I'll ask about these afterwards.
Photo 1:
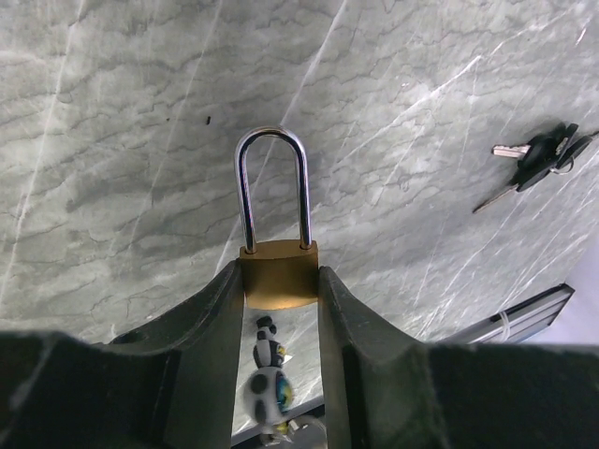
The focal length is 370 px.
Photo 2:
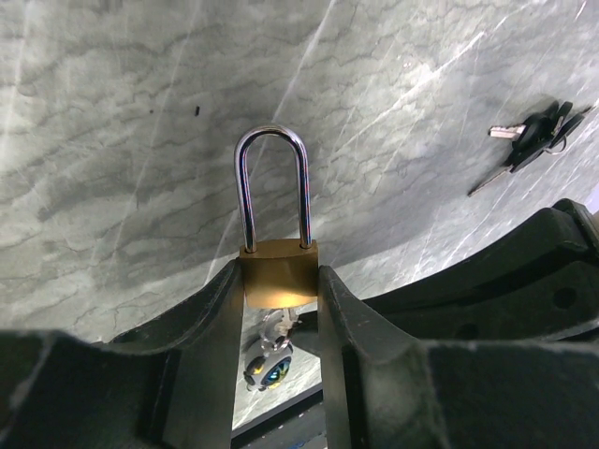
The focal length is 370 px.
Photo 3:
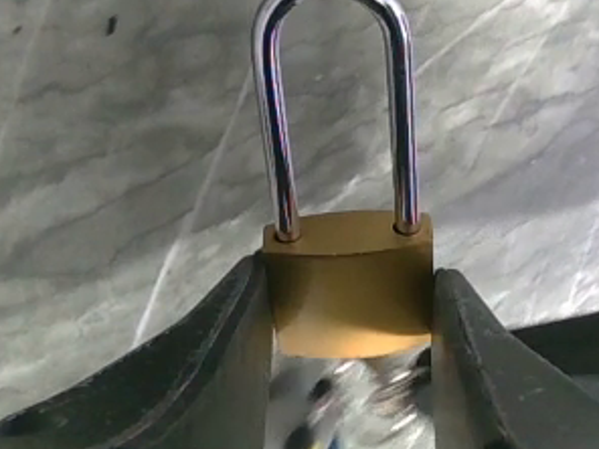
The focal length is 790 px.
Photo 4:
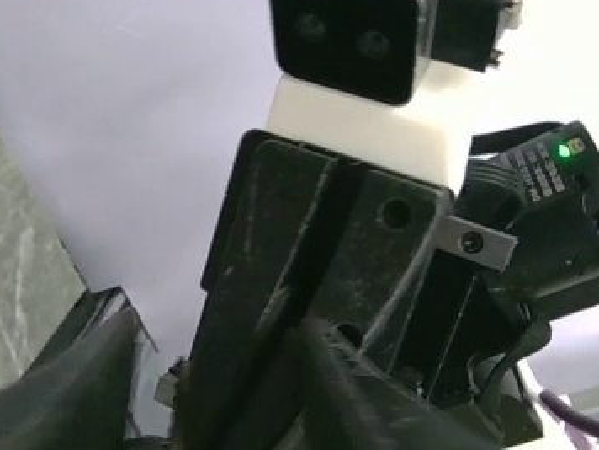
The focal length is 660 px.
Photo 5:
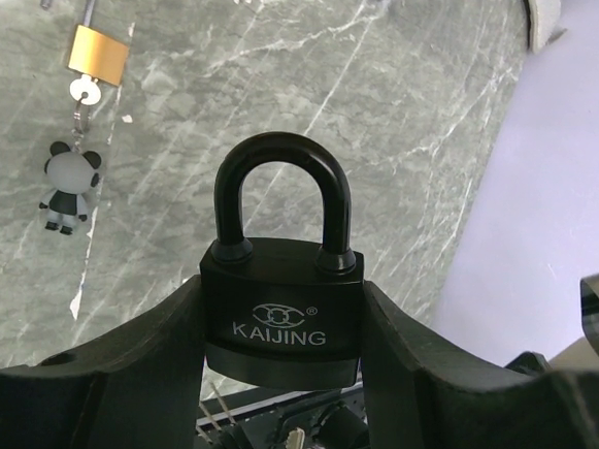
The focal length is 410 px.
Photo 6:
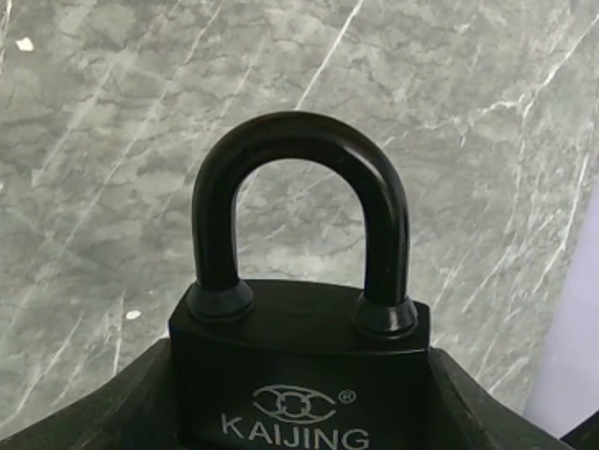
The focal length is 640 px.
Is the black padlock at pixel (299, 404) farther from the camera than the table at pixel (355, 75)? No.
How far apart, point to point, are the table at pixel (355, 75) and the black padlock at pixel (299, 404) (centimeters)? 31.8 centimeters.
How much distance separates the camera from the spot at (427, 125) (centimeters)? 47.1 centimeters.
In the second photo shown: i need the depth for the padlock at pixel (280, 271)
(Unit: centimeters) 13.9 centimeters.
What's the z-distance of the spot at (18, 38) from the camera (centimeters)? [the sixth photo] 28.2 centimeters.
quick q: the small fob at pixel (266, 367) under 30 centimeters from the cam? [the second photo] Yes.
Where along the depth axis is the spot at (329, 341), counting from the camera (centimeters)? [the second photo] 10.5 centimeters.
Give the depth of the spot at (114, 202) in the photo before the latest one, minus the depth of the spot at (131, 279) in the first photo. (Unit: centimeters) 14.0 centimeters.
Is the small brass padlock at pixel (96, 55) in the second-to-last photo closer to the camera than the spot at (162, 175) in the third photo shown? No.
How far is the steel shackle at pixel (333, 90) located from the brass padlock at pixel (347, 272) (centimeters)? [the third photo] 4.2 centimeters.
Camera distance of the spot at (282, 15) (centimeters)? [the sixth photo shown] 36.8 centimeters.
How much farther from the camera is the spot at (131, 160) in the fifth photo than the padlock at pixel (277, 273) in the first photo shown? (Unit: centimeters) 16.2 centimeters.
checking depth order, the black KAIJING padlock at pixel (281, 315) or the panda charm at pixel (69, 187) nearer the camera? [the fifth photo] The black KAIJING padlock.
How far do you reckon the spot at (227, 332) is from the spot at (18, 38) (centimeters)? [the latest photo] 21.2 centimeters.
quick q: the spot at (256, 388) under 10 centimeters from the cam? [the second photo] No.
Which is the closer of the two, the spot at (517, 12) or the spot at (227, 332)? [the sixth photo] The spot at (227, 332).
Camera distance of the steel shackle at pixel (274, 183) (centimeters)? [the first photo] 16.0 centimeters.
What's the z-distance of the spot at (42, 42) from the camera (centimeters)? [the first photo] 9.7 centimeters.
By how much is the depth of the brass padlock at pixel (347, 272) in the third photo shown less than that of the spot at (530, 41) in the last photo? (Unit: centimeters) 39.6 centimeters.
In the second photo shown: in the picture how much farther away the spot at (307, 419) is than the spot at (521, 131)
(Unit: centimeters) 9.8 centimeters.
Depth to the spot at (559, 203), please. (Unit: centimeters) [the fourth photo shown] 23.0 centimeters.
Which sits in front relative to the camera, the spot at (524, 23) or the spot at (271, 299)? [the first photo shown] The spot at (271, 299).
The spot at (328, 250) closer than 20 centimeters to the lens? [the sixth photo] No.
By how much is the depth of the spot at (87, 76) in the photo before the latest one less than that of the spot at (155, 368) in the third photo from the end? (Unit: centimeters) 47.7 centimeters.
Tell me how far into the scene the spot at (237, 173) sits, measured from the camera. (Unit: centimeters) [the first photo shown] 12.2 centimeters.
